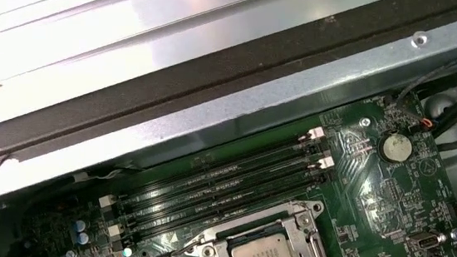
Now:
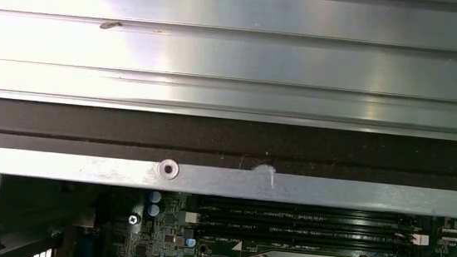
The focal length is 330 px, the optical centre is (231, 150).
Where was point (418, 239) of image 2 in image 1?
[323, 163]
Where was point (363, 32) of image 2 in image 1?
[216, 0]
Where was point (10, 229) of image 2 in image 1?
on the gripper
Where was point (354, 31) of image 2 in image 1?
[207, 2]
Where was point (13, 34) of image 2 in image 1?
out of view
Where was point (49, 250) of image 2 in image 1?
out of view
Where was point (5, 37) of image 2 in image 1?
out of view
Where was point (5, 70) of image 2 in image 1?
out of view
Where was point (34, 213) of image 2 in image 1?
out of view
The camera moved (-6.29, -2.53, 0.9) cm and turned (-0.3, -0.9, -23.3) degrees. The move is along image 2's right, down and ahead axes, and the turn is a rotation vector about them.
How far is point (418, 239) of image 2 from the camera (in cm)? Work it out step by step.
In image 1: (323, 163)
Lens distortion: small
With the camera's turn undone = (323, 163) rotated by (0.3, 0.9, 23.3) degrees = (316, 198)
Shift in x = 316 - 418 = -102 px
Pixels from centre = 316 - 231 = 85 px
Depth = (focal length × move right - pixels from centre × move ahead) / shift = (330 × (-6.29) - 85 × 0.9) / (-102) = (-2075.7 - 76.5) / (-102) = -2152.2 / (-102) = 21.1 cm
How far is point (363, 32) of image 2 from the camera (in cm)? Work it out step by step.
In image 1: (216, 0)
Lens distortion: small
With the camera's turn undone = (216, 0) rotated by (0.3, 0.9, 23.3) degrees = (282, 5)
Shift in x = 282 - 363 = -81 px
Pixels from centre = 282 - 231 = 51 px
Depth = (focal length × move right - pixels from centre × move ahead) / shift = (330 × (-6.29) - 51 × 0.9) / (-81) = (-2075.7 - 45.9) / (-81) = -2121.6 / (-81) = 26.2 cm
